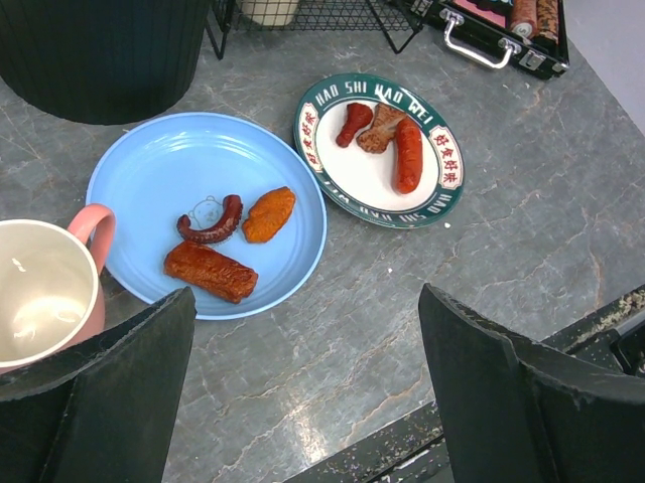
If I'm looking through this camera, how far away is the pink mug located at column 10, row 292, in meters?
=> 0.274
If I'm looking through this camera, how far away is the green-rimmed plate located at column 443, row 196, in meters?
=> 0.476
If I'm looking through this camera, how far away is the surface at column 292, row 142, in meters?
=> 0.461
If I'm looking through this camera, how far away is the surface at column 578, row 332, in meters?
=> 0.485
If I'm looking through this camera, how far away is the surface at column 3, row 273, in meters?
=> 0.257
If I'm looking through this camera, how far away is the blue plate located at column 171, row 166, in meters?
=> 0.392
